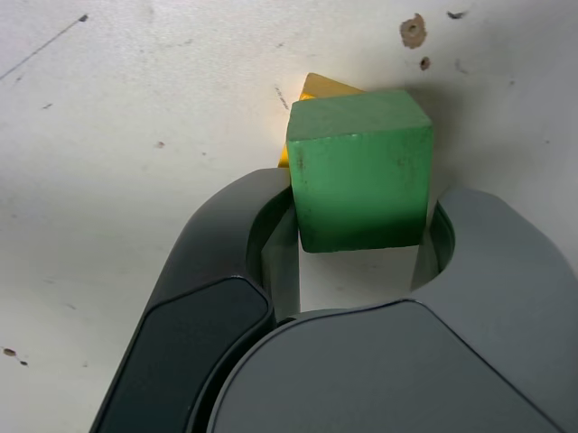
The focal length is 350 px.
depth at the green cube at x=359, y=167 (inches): 3.7
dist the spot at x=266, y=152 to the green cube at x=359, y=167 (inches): 3.8
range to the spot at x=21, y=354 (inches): 12.3
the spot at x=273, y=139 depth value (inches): 7.0
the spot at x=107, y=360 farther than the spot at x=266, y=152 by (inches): 4.7
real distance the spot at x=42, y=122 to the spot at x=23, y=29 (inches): 1.8
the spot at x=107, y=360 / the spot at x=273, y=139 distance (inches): 9.9
